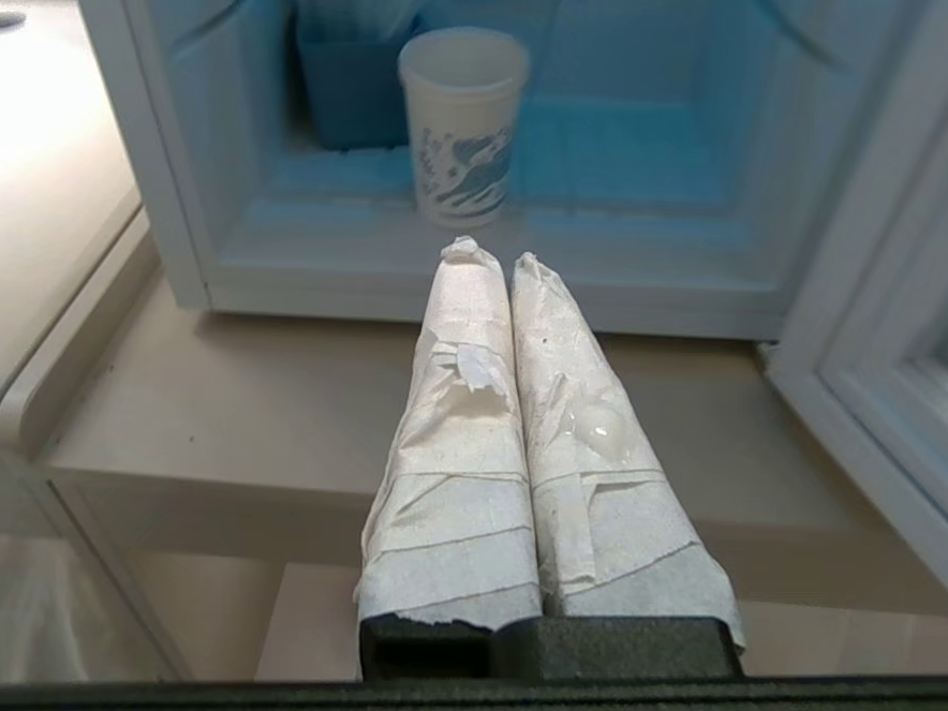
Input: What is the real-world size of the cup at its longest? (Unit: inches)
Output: 4.5 inches end to end.
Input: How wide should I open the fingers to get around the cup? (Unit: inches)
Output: Something like 2.3 inches.
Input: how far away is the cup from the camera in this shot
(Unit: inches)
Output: Its depth is about 15.7 inches.
